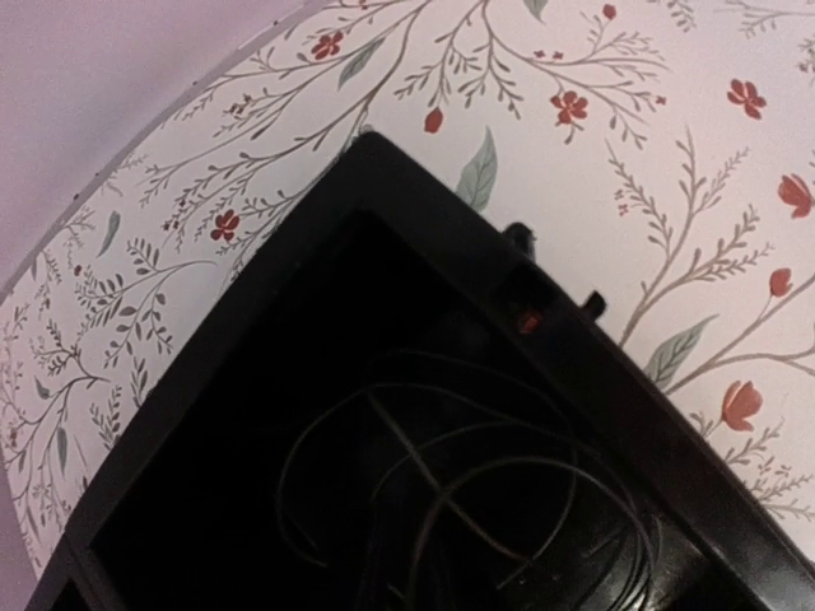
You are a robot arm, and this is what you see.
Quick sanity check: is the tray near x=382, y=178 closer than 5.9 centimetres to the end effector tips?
No.
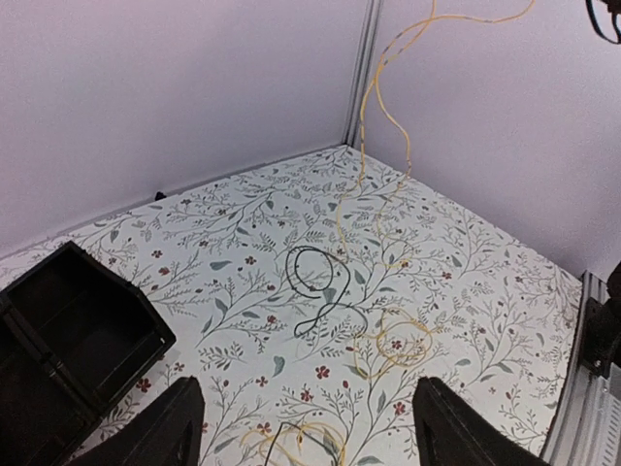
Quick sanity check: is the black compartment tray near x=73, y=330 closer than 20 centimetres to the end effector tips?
No.
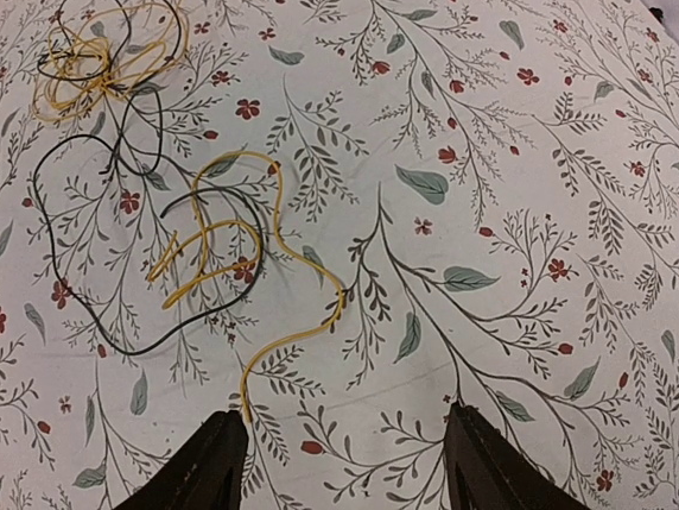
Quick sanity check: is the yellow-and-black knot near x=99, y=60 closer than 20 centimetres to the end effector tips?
No.
